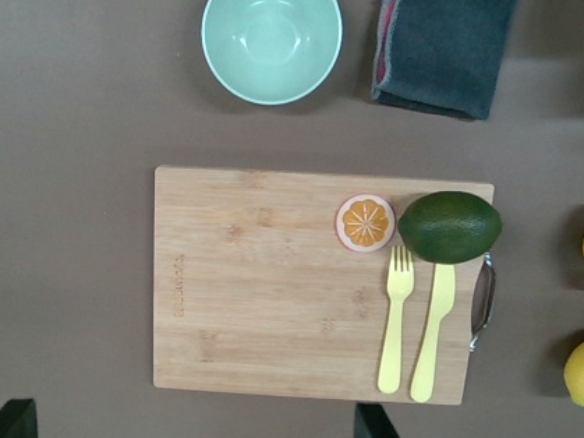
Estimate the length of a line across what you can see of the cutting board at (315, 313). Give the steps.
Actual size ≈ 23.7 cm
Edge pixels: (311, 396), (324, 175)
Size in the image = √((324 − 311)² + (396 − 175)²) = 221 px
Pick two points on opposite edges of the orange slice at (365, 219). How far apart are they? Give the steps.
Actual size ≈ 5.6 cm
Edge pixels: (365, 194), (365, 251)
Size in the image = 251 − 194 = 57 px
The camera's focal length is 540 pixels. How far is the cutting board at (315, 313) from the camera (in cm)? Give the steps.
Depth = focal length × actual size / size in the image = 540 × 23.7 / 221 = 57.9 cm
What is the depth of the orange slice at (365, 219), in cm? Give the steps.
Depth = focal length × actual size / size in the image = 540 × 5.6 / 57 = 53.1 cm
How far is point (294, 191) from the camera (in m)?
0.53
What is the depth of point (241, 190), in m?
0.53
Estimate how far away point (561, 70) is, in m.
0.50
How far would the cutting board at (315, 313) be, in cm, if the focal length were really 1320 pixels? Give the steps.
Depth = focal length × actual size / size in the image = 1320 × 23.7 / 221 = 141.6 cm
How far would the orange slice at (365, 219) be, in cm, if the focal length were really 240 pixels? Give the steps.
Depth = focal length × actual size / size in the image = 240 × 5.6 / 57 = 23.6 cm
